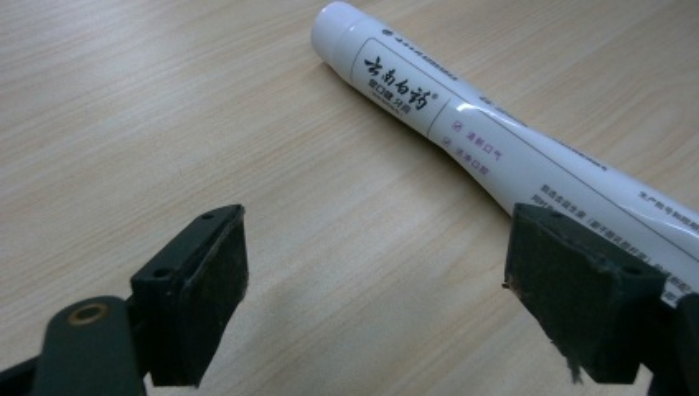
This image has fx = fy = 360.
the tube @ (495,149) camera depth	12 centimeters
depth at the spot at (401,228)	14 centimeters
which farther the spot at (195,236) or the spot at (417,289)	The spot at (417,289)
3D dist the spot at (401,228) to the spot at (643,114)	13 centimeters
